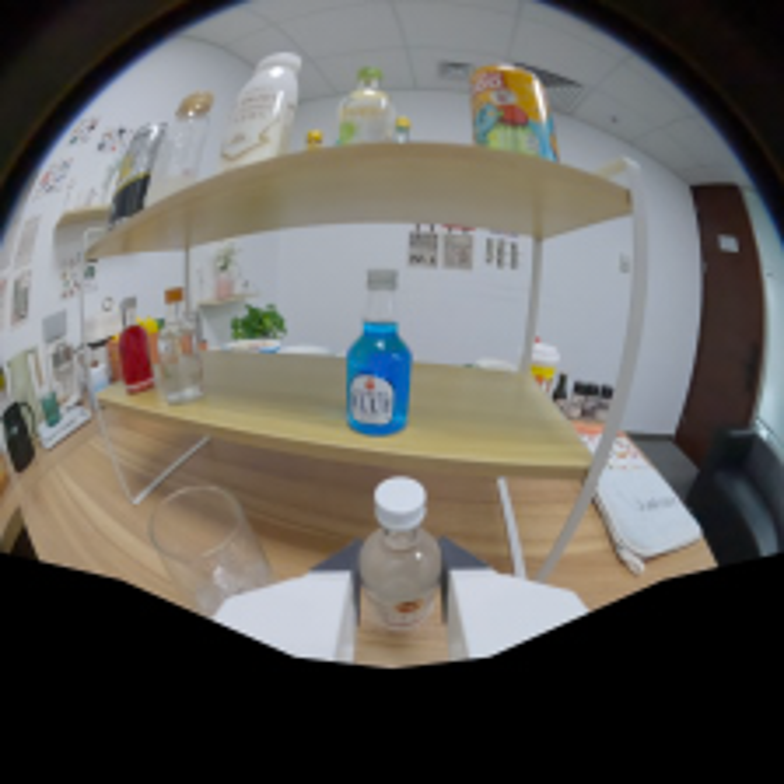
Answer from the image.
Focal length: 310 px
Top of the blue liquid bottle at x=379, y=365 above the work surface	252 mm
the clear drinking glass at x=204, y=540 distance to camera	165 mm
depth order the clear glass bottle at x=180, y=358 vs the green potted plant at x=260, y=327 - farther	The green potted plant
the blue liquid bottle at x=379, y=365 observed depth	171 mm
